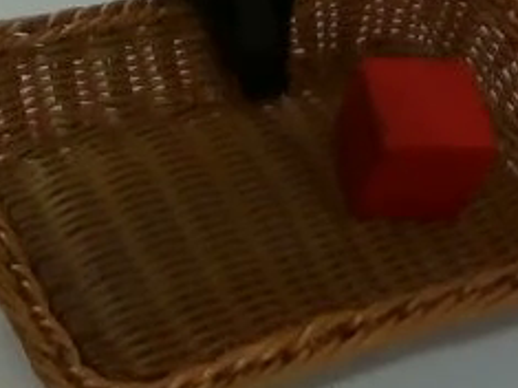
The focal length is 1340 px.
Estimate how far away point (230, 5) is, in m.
0.57
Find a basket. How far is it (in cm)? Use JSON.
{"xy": [177, 261], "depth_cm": 56.7}
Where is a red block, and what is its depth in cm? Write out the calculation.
Pixel: (415, 144)
Opposite edges: (416, 58), (416, 219)
Apparent size = 219 - 58 = 161 px
Physical size ≈ 6.9 cm
Distance = focal length × physical size / apparent size = 1340 × 6.9 / 161 = 57.4 cm
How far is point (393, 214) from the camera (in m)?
0.59
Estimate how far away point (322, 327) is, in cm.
50.2
